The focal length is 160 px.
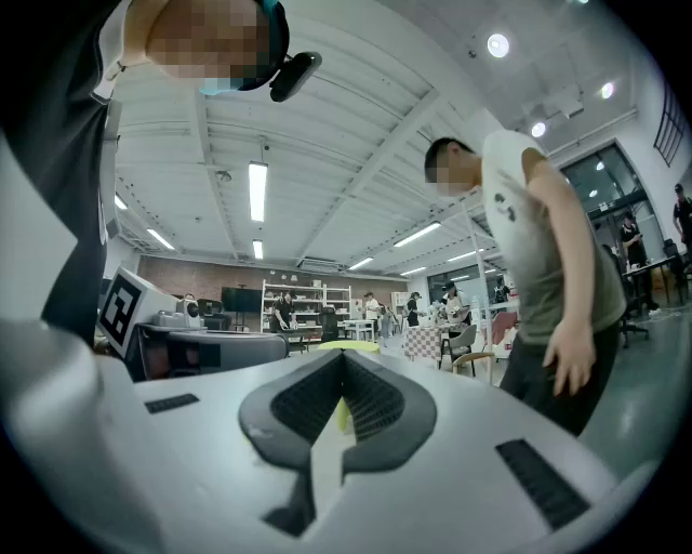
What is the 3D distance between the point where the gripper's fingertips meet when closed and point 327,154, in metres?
2.266

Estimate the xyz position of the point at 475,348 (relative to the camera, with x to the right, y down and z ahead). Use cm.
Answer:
(267.1, 156.6, 260.5)

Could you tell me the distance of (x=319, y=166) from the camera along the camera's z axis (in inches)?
76.73

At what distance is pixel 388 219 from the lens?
321.5cm

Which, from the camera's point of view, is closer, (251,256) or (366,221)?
(366,221)

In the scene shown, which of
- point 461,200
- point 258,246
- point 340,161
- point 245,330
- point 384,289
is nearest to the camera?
point 340,161

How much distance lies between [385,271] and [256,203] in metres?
4.429

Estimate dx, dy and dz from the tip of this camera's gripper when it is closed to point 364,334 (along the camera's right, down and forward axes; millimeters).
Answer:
(687, 1990, 4966)

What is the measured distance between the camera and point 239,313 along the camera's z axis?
4448mm

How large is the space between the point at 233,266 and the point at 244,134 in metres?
4.427

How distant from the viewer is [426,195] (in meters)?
2.461

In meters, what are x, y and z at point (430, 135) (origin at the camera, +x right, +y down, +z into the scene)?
(1.011, -1.587, 1.430)

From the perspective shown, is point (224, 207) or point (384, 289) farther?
point (384, 289)

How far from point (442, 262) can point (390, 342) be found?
3055 millimetres

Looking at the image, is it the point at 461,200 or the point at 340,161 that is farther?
the point at 461,200

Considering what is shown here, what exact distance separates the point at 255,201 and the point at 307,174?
0.814 meters

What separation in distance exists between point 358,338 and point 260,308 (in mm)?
3049

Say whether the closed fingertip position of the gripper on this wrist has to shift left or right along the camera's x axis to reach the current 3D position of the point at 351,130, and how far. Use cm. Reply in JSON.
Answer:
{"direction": "right", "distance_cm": 9.4}

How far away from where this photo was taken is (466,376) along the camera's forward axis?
1761 mm

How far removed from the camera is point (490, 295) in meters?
4.078

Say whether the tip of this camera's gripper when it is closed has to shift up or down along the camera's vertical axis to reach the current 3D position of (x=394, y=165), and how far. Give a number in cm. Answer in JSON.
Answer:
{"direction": "up", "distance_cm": 150.2}

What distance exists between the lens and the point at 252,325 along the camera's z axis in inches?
181.29

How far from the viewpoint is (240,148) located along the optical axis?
1.500 meters

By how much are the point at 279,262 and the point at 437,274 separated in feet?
18.014

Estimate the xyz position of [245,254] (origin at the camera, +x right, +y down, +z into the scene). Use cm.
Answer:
(-313.1, -55.3, 473.5)

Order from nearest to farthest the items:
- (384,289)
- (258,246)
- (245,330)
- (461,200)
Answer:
(461,200), (258,246), (245,330), (384,289)

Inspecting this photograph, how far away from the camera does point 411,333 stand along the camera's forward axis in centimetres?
240.7
